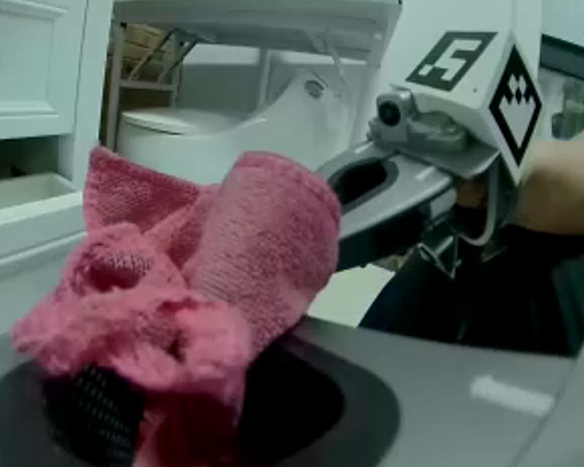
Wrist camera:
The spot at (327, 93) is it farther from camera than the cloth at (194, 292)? Yes
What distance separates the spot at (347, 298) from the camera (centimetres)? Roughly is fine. I'd estimate 102 centimeters.
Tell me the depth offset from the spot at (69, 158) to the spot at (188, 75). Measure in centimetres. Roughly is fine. 79 centimeters farther.
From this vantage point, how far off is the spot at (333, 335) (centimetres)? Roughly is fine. Maybe 9 centimeters.
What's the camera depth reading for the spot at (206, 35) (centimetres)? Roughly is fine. I'd say 84 centimeters.
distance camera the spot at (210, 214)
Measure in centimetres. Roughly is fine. 8 centimeters.
